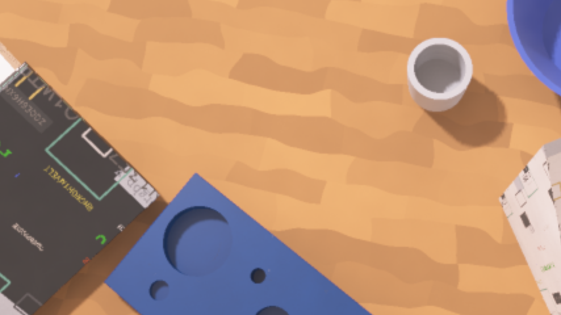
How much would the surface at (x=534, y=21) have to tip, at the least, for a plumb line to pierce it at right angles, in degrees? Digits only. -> 58
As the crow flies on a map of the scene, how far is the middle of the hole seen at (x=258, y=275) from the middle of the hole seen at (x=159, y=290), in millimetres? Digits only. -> 53
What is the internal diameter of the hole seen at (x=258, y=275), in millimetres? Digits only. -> 8
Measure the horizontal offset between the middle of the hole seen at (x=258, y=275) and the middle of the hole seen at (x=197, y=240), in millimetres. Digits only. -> 38
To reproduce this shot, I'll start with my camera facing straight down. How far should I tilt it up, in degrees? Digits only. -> 14
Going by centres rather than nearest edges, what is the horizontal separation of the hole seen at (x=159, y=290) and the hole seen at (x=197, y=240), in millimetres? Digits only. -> 33
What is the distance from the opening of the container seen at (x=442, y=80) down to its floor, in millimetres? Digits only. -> 23
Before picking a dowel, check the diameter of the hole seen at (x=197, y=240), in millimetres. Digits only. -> 38
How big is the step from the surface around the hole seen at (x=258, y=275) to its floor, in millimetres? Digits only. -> 11
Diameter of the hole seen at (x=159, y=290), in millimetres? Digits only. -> 11
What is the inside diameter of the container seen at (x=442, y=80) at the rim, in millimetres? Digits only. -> 28
